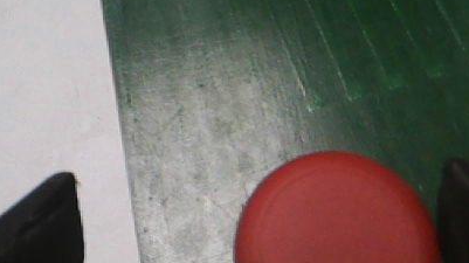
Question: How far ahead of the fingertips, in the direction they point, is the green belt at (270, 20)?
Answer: Approximately 4.2 in

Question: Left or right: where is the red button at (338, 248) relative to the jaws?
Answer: Right

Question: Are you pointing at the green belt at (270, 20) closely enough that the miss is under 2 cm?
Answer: Yes

